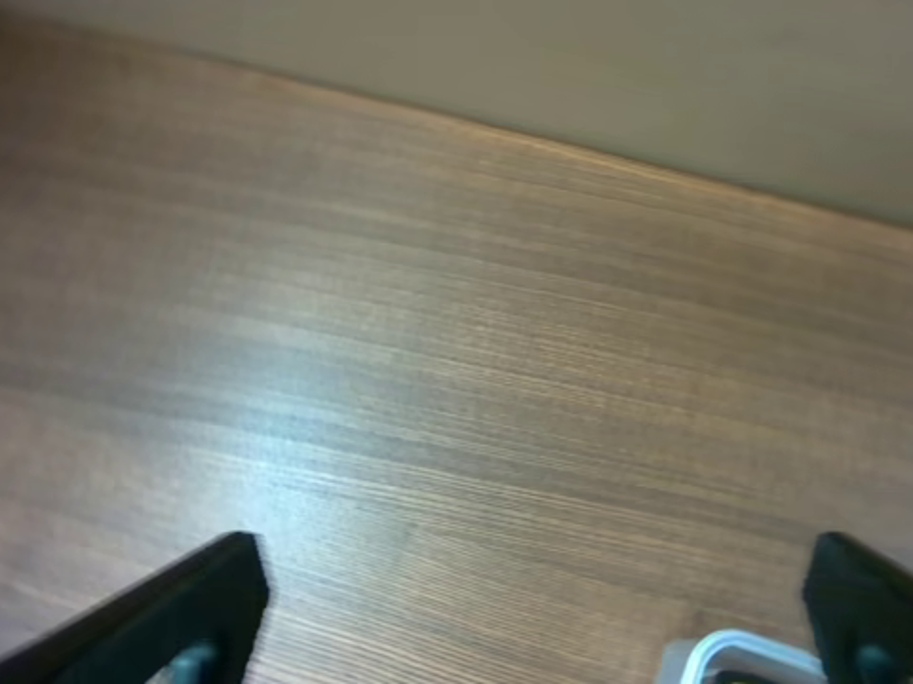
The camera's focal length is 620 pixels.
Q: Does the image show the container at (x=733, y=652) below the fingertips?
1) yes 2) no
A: 1) yes
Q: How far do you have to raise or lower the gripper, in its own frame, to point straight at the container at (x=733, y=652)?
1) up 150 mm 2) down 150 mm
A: 2) down 150 mm
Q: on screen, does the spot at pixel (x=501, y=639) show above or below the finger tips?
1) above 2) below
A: 2) below
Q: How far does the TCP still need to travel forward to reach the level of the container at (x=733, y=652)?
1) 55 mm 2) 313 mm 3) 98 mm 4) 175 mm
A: 3) 98 mm
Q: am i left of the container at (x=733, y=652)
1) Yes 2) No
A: 1) Yes
